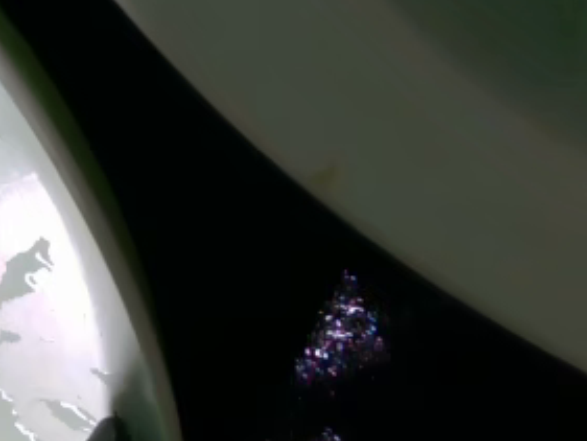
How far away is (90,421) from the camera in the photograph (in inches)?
3.60

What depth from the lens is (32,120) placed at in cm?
7.3

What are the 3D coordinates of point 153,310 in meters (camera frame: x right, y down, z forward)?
(-0.018, 0.011, 0.083)

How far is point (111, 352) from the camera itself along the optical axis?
8.5cm

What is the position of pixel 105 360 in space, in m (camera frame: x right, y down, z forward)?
(-0.025, 0.018, 0.086)

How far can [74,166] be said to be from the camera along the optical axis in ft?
0.25

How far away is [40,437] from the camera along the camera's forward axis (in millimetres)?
95

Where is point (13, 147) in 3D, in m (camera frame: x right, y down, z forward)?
(-0.032, -0.009, 0.074)

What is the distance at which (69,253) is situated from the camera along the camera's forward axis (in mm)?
80

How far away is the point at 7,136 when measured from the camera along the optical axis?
0.242 ft

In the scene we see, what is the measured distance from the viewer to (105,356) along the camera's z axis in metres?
0.09

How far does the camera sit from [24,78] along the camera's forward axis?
2.81 inches
